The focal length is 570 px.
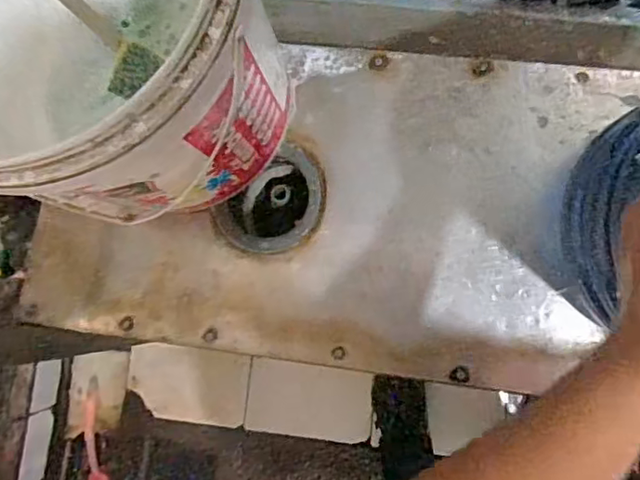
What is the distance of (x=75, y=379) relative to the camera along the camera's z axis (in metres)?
1.449

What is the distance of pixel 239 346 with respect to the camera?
0.657 metres

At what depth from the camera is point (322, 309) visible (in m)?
0.652

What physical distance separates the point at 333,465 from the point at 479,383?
2.655 feet

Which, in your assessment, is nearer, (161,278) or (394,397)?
(161,278)

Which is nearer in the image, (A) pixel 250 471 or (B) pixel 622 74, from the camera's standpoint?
(B) pixel 622 74

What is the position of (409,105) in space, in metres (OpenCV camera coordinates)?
(0.105, -0.156, 0.648)

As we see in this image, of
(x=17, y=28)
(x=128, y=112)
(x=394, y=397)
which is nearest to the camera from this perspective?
(x=128, y=112)

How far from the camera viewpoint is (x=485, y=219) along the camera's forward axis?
0.631m

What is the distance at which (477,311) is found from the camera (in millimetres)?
628

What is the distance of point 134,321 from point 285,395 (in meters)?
0.750

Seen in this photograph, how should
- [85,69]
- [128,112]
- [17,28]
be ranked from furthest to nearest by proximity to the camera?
[85,69] → [17,28] → [128,112]

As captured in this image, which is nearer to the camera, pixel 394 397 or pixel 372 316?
pixel 372 316

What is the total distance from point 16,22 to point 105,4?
0.322 feet

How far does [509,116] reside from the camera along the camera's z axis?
63.6cm

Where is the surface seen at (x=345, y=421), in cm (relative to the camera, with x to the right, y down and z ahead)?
(6.2, 40.3, 133.7)

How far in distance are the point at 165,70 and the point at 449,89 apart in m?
0.375

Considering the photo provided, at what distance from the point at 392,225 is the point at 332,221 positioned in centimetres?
6.9

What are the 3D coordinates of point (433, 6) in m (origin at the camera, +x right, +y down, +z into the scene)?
(0.142, -0.290, 0.679)

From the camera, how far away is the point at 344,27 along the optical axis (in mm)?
792

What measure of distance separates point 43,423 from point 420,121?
45.00 inches

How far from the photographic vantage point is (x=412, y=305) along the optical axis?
0.641 metres

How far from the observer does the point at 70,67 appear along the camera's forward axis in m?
0.654
